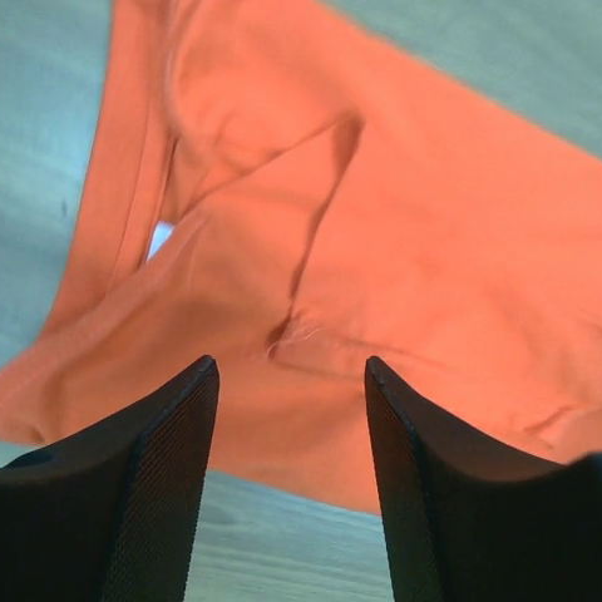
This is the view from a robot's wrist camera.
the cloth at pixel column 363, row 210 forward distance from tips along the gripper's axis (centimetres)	9.1
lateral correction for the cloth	right
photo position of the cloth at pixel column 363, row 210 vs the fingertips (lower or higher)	higher
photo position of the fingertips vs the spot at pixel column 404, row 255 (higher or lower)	lower
